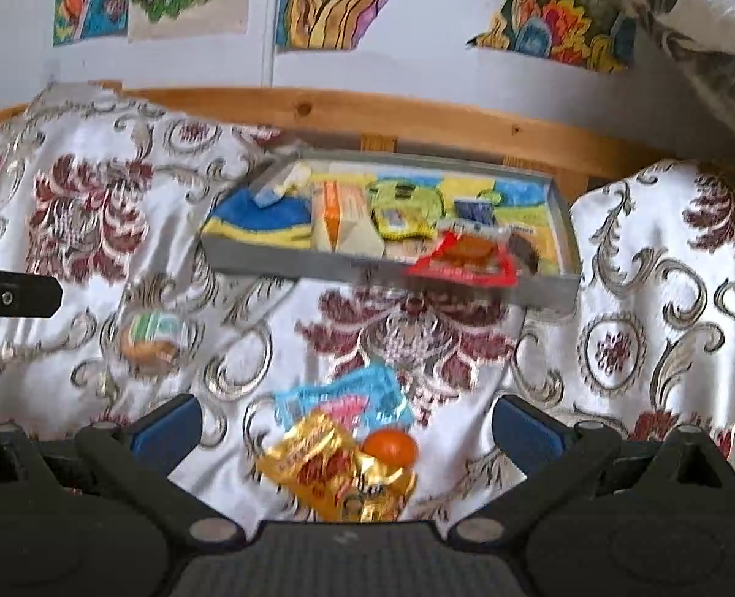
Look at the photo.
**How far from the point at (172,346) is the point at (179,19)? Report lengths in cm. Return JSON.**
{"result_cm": 59.8}

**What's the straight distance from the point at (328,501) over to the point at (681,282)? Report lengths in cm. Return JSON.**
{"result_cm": 30.1}

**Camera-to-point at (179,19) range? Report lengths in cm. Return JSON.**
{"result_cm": 60.9}

